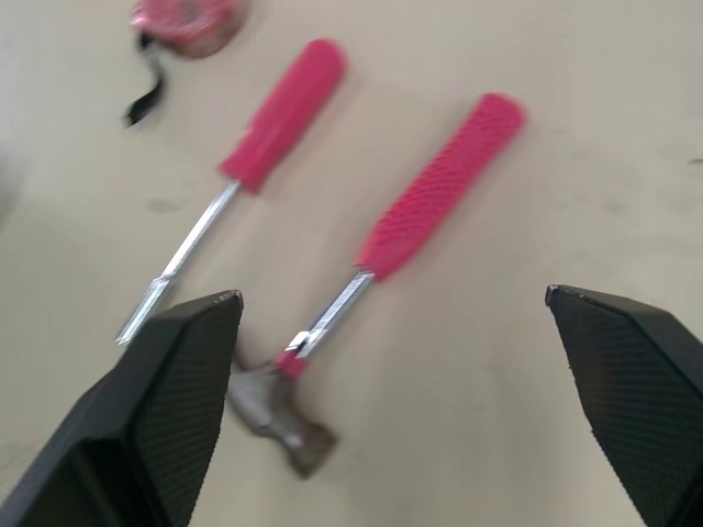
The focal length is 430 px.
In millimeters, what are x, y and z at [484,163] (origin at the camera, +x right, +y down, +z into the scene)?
(57, -44, 186)

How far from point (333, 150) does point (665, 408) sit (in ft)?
0.585

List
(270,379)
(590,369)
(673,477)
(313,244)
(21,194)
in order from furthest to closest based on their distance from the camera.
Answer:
(21,194), (313,244), (270,379), (590,369), (673,477)

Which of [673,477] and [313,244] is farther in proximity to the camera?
[313,244]

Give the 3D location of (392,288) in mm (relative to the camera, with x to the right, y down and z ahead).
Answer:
(17, 10, 183)

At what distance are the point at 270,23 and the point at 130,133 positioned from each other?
10.4 cm

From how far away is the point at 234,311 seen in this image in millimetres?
96

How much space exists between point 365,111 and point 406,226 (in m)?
0.075

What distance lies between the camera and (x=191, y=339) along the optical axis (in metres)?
0.072

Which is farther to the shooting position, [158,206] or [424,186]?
[158,206]

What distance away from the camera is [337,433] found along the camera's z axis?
0.164 meters

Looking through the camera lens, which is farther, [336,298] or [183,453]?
[336,298]

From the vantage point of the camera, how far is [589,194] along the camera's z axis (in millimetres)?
184

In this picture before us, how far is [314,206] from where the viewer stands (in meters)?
0.205

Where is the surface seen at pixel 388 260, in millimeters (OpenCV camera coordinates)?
(15, -2, 177)

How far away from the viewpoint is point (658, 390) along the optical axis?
0.214ft

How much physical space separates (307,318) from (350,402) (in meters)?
0.040

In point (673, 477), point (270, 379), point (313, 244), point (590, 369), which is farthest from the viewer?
point (313, 244)

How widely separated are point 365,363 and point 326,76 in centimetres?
13.9

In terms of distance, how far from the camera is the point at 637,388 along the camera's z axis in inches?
2.75

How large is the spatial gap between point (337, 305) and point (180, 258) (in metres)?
0.082

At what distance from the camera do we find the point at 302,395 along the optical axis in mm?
171

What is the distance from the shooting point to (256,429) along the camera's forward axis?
0.160 m
